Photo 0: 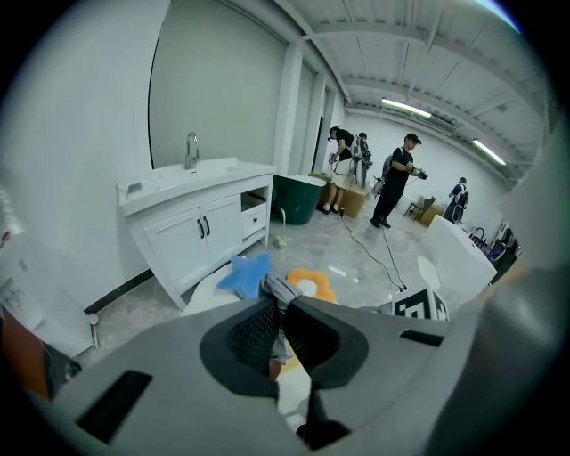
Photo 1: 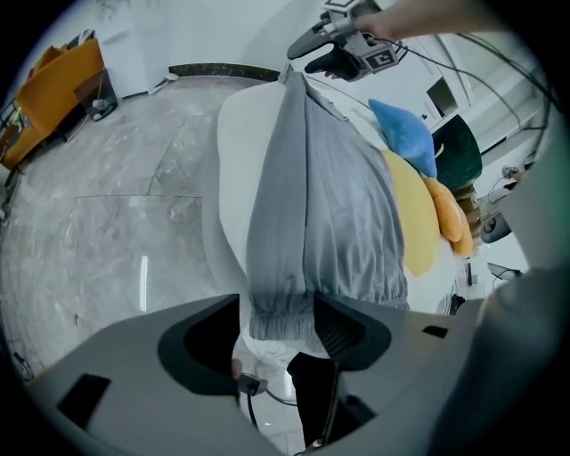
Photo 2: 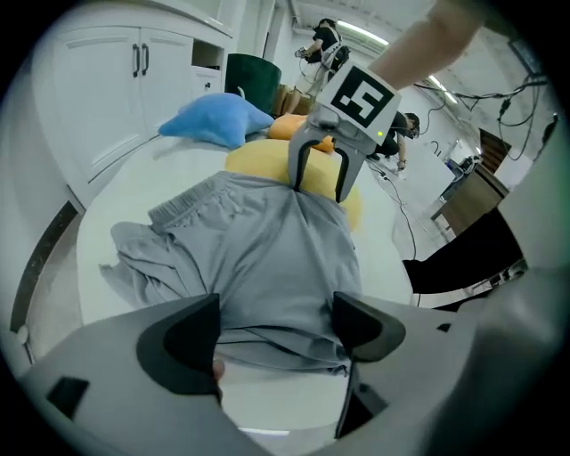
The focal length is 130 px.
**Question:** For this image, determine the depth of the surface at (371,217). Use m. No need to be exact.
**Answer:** 0.3 metres

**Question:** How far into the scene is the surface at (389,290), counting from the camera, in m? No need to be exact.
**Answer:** 0.2 metres

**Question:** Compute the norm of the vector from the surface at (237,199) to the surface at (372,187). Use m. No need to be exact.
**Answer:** 0.4 metres

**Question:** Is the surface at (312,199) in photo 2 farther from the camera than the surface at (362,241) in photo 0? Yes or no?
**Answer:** no

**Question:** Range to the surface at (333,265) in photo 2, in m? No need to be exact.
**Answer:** 0.1 metres

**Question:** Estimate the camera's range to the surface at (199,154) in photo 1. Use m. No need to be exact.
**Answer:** 0.4 metres

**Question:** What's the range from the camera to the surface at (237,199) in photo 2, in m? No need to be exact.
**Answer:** 0.2 metres

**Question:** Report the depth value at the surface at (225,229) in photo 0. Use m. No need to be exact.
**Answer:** 0.8 metres

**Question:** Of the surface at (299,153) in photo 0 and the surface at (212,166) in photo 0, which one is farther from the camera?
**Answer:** the surface at (299,153) in photo 0

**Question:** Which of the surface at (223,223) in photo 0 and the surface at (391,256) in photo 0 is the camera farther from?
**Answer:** the surface at (391,256) in photo 0

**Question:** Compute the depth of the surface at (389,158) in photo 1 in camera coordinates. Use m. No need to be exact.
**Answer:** 0.3 metres

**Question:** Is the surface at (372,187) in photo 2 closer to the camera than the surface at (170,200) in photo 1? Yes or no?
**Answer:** no

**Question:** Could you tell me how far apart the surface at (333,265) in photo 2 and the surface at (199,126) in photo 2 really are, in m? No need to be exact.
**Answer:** 0.4 metres

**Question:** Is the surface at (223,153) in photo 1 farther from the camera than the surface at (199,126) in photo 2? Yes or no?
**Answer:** no

